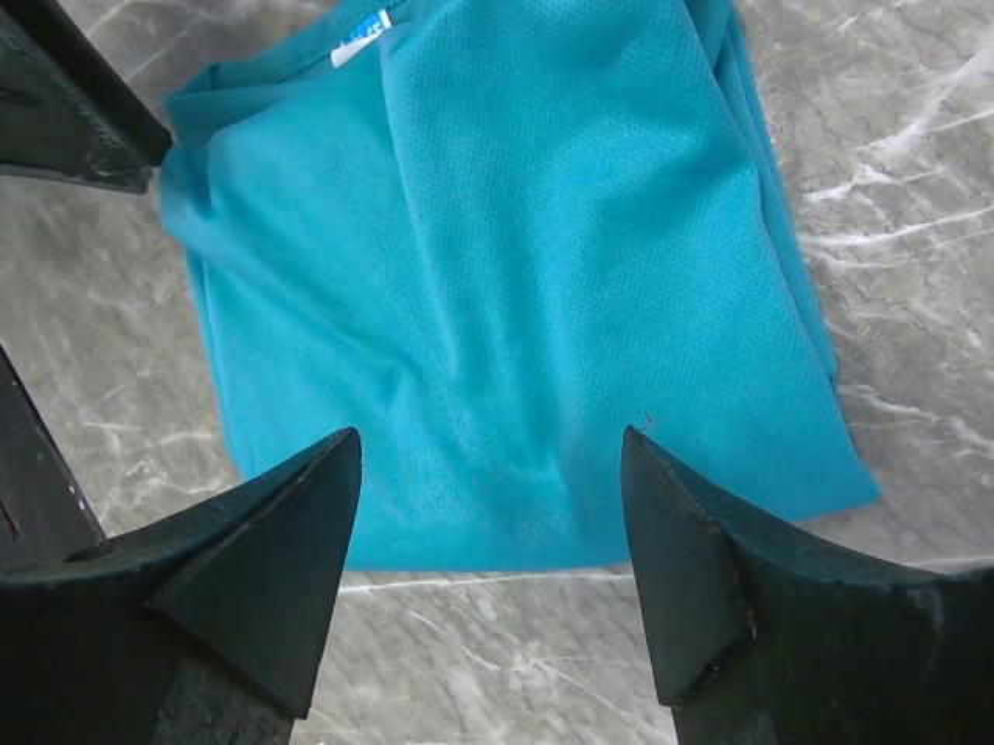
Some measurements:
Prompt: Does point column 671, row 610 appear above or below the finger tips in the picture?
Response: below

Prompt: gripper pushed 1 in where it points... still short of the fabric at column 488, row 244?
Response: yes

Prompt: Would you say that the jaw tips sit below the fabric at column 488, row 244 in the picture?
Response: yes

